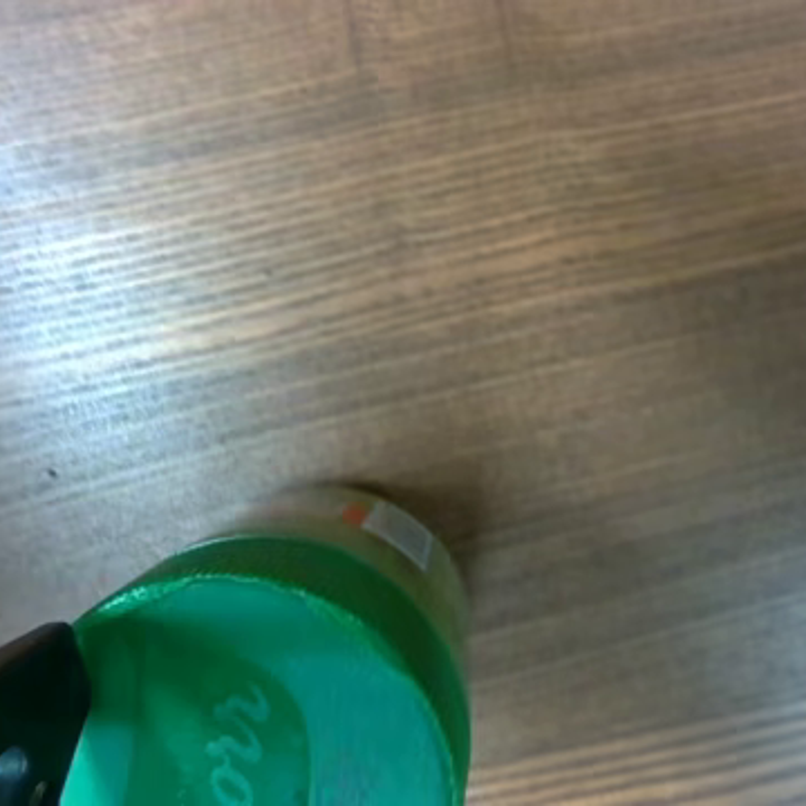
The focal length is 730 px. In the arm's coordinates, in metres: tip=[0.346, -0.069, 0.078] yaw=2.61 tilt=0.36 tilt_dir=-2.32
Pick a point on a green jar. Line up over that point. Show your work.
Green jar: at (274, 657)
Where the gripper would land: (429, 568)
Gap right in the picture ≈ -0.023 m
Gap up in the picture ≈ -0.001 m
Picture right, in the arm's axes = (cos(yaw), sin(yaw)) = (cos(2.61), sin(2.61)) = (-0.862, 0.507)
Picture up, in the arm's axes = (-sin(yaw), cos(yaw)) = (-0.507, -0.862)
Move = gap right × picture right + gap up × picture up = -0.023 × (-0.862, 0.507) + (-0.001) × (-0.507, -0.862) = (0.020, -0.011) m
Target = tip + move = (0.346, -0.069) + (0.020, -0.011) = (0.366, -0.080) m
Length of the move = √(0.020² + (-0.011)²) = 0.023 m
Already lined up (within 0.02 m)? 0.023 ≥ 0.02, so no
